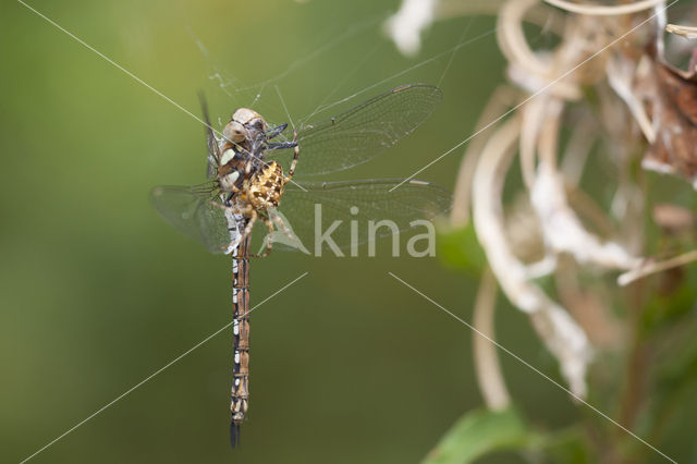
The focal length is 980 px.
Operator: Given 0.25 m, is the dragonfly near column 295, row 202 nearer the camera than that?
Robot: yes
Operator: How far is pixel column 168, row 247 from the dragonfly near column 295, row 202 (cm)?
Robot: 7.4 cm
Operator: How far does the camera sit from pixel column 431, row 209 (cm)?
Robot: 18.5 cm
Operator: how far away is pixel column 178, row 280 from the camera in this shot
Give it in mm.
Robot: 257 mm
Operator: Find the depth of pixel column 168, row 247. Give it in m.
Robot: 0.256 m
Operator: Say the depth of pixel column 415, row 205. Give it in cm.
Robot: 18.7 cm
